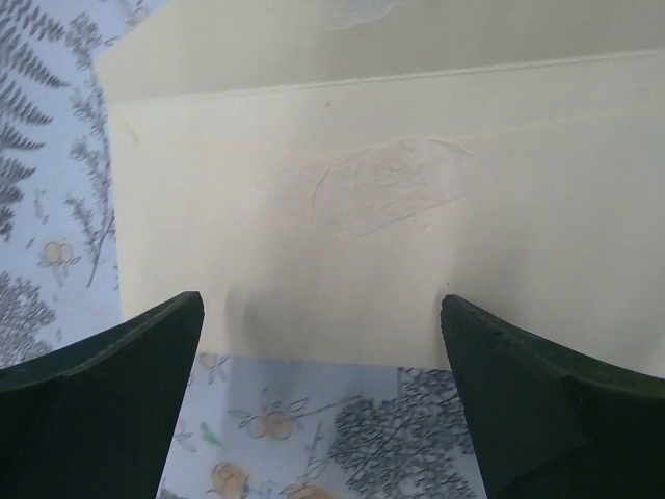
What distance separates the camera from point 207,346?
179mm

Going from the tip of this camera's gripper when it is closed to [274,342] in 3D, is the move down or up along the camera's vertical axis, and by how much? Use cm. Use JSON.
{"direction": "down", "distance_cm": 1.9}

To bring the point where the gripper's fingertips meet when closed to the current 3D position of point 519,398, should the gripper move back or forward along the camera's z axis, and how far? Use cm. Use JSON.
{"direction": "back", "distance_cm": 5.9}

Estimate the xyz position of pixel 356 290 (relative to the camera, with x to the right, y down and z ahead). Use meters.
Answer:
(0.013, 0.015, 0.160)

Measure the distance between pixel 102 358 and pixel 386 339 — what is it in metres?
0.103

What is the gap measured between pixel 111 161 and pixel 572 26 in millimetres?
187

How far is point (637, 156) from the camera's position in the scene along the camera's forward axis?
0.436ft

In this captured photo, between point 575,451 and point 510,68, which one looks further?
point 510,68

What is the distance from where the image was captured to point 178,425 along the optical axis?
0.615 feet

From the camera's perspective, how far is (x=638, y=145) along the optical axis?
13.2 cm

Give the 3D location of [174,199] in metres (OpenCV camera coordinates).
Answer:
(-0.065, -0.023, 0.176)

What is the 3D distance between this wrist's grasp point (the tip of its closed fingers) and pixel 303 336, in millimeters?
25

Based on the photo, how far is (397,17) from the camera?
147 millimetres

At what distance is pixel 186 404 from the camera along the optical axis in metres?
0.185

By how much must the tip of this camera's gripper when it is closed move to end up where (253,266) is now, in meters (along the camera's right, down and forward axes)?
(-0.028, -0.012, 0.020)

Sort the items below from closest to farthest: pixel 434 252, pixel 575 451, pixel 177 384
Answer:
1. pixel 575 451
2. pixel 177 384
3. pixel 434 252

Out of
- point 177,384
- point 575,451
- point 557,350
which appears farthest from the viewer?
point 177,384

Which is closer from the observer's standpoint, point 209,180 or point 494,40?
point 494,40

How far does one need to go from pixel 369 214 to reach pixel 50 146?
154 millimetres

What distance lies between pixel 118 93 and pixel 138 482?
155mm

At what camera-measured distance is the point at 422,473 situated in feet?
0.530

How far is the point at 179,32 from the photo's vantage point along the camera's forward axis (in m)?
0.168

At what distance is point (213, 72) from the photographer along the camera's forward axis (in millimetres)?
166

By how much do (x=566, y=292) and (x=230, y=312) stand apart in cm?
13.0

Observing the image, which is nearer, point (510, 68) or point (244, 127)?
point (510, 68)

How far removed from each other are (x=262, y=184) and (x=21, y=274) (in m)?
0.137

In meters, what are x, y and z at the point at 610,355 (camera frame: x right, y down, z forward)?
(0.100, 0.036, 0.141)
